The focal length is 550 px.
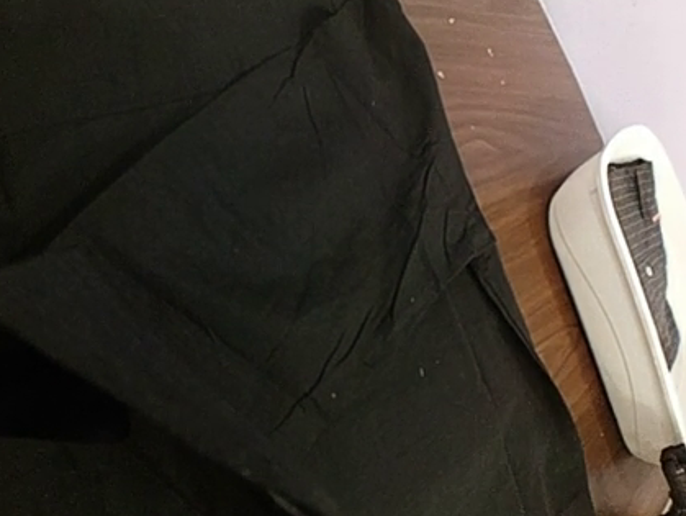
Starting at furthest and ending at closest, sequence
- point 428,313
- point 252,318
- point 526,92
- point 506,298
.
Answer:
point 526,92
point 506,298
point 428,313
point 252,318

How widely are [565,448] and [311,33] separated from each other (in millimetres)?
386

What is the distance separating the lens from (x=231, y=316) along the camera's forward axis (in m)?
0.269

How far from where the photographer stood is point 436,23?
1.585 ft

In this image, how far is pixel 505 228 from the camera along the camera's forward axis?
0.455 metres

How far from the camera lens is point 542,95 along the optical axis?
587 millimetres

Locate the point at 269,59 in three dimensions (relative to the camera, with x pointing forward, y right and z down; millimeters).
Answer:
(328, -46, -124)

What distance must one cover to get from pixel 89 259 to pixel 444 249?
24.5 cm

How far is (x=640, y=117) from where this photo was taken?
0.683m

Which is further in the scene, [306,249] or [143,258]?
[306,249]

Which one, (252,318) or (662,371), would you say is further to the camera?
(662,371)

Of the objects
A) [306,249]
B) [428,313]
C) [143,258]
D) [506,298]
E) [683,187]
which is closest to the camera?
[143,258]

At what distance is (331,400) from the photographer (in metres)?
0.293

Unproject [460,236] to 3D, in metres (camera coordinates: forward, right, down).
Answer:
(0.403, 0.087, -0.016)

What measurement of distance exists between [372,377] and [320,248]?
0.266 ft

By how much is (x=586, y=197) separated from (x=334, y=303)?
274 millimetres

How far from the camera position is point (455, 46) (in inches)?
19.43

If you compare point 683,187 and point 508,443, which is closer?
point 508,443

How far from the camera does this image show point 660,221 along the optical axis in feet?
2.064

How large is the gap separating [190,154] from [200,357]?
0.344ft

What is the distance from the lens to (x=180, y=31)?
289 millimetres

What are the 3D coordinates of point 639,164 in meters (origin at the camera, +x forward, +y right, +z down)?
(0.609, 0.365, -0.119)

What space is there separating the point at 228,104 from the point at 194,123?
27 mm
